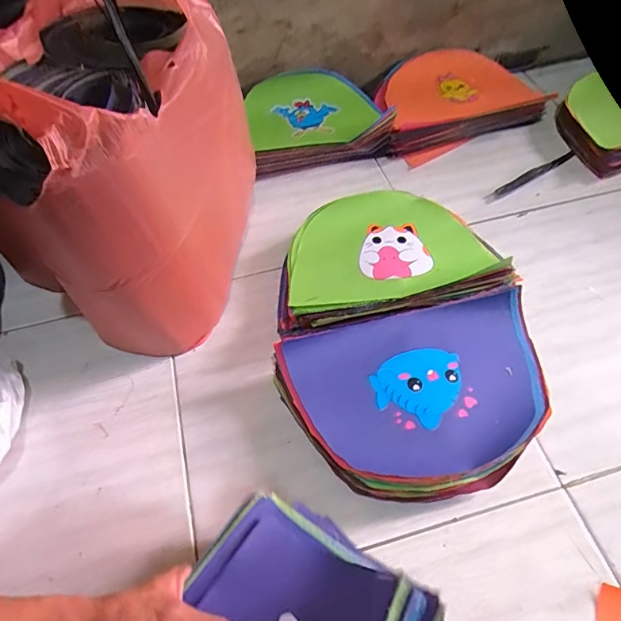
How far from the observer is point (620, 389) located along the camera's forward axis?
1.887ft

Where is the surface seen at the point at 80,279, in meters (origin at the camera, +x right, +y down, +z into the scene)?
(-0.218, -0.029, 0.443)

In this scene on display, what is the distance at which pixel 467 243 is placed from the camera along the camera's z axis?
0.664 m

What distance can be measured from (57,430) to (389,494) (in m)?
0.409

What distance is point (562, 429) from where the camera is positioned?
0.549 meters

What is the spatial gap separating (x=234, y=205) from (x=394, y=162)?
0.379m

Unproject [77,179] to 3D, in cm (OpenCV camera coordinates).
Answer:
(-16.8, -9.4, 33.8)

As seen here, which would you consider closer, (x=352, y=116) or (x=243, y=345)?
(x=243, y=345)

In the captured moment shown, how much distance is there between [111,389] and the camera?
60.7 cm

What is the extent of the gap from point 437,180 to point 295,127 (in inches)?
10.82

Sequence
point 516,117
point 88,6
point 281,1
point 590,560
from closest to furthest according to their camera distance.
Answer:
point 590,560, point 88,6, point 281,1, point 516,117

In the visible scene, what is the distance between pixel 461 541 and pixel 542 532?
85mm

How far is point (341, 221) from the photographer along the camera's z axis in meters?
0.682

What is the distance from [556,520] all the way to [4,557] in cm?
58.3

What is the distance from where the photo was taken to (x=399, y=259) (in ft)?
2.141

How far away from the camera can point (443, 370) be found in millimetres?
548

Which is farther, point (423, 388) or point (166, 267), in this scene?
point (423, 388)

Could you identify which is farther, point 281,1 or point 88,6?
point 281,1

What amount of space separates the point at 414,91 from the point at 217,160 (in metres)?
0.545

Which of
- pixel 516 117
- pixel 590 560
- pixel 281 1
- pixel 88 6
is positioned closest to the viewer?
pixel 590 560

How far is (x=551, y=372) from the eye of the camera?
59.1cm

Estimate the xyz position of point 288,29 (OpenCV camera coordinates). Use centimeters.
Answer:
(-3.8, -47.6, 79.9)

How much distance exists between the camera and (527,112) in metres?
0.848
